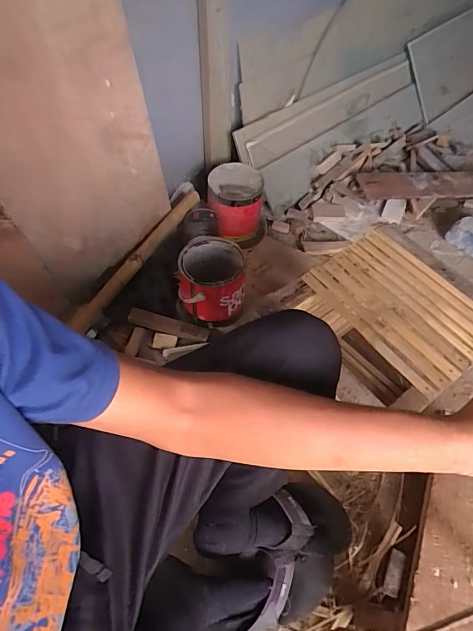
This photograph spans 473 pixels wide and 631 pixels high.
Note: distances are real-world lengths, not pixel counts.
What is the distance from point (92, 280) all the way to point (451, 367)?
2.648ft

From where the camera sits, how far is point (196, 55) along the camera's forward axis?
39.55 inches

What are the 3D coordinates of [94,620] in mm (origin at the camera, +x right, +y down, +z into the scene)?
(-125, 268, 356)

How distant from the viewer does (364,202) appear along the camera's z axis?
4.167 feet

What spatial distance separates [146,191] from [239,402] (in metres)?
0.777

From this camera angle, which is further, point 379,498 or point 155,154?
point 155,154

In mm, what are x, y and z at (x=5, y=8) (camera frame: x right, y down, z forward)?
(-370, -492, 649)

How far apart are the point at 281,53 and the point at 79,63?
1.909 feet

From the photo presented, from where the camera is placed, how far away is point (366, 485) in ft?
2.524

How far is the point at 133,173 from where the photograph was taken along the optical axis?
0.961 meters

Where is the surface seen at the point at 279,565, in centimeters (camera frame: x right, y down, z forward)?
(7.2, 42.1, 68.1)

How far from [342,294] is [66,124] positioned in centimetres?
63.5

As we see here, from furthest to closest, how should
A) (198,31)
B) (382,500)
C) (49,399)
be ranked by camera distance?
(198,31)
(382,500)
(49,399)

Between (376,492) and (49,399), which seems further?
(376,492)

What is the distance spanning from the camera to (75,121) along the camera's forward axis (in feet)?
2.658

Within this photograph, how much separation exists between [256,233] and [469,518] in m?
0.845

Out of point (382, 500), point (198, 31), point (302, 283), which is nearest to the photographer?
point (302, 283)

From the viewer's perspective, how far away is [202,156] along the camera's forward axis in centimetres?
117.1

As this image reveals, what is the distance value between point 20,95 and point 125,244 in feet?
1.264

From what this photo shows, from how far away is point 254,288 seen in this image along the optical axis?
1066 millimetres

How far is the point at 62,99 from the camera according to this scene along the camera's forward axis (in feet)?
2.546

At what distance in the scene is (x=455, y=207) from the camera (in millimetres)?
1264

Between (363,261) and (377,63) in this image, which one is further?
(377,63)
